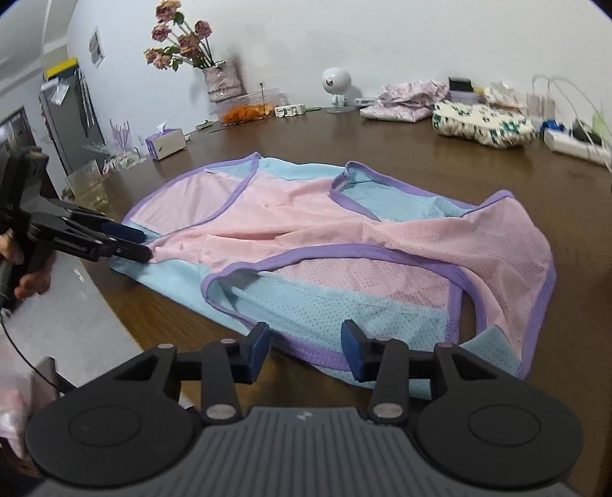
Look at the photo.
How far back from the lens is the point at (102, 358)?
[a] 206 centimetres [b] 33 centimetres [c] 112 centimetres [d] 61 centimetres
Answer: c
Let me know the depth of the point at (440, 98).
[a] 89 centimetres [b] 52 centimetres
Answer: b
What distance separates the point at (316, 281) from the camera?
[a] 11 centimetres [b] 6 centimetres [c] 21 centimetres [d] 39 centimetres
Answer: c
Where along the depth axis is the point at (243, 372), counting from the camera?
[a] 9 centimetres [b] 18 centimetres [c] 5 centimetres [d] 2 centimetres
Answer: a
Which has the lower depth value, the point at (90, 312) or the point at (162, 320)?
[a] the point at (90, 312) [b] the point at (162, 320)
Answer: b
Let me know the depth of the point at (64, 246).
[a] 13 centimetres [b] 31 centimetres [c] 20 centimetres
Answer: c
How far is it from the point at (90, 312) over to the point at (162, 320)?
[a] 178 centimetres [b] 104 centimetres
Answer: a
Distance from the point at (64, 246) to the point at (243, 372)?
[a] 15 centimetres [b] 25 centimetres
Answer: b
